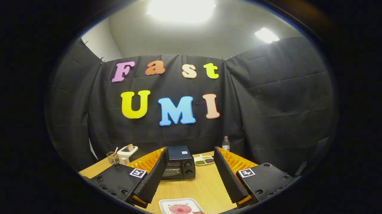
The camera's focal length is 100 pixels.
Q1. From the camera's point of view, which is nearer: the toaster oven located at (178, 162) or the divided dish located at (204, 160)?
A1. The toaster oven.

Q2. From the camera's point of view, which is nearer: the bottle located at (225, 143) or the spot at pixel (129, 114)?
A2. The bottle located at (225, 143).

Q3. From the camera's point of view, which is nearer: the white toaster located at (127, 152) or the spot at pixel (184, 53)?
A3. The white toaster located at (127, 152).

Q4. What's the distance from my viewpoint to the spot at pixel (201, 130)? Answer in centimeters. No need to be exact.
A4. 95 cm.

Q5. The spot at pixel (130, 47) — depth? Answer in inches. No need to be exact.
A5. 46 in.

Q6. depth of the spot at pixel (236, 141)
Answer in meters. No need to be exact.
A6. 0.93 m.

